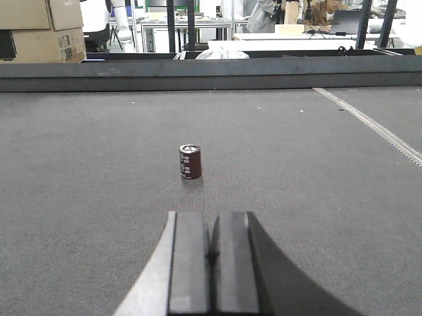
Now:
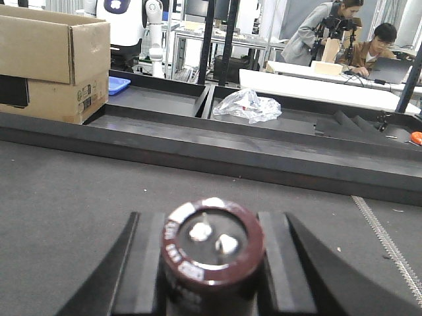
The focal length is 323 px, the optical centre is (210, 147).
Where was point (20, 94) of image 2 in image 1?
[7, 46]
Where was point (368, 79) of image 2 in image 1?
[330, 34]
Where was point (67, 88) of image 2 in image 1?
[48, 34]
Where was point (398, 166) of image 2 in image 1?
hidden
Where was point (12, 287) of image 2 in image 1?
[35, 152]
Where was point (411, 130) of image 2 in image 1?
hidden
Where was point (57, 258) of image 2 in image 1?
[68, 137]
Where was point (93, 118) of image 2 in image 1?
hidden
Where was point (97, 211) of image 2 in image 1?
[94, 115]
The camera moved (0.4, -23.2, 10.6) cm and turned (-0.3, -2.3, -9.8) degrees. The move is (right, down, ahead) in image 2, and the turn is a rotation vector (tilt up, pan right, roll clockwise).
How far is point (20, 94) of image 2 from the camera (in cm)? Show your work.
Same point in image 1: (7, 46)
Lens distortion: small
With the camera's turn undone = (7, 46) rotated by (0.3, 2.3, 9.8) degrees = (44, 15)
Shift in y = 15 - 94 = -79 px
Pixels from centre = 15 - 147 = -132 px
Depth = (focal length * move down - pixels from centre * move ahead) / shift = (323 * (-23.2) - (-132) * 10.6) / (-79) = (-7493.6 - (-1399.2)) / (-79) = -6094.4 / (-79) = 77.1 cm
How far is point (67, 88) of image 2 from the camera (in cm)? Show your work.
Same point in image 1: (48, 34)
Lens distortion: small
With the camera's turn undone = (48, 34) rotated by (0.3, 2.3, 9.8) degrees = (85, 10)
Shift in y = 10 - 88 = -78 px
Pixels from centre = 10 - 147 = -137 px
Depth = (focal length * move down - pixels from centre * move ahead) / shift = (323 * (-23.2) - (-137) * 10.6) / (-78) = (-7493.6 - (-1452.2)) / (-78) = -6041.4 / (-78) = 77.5 cm
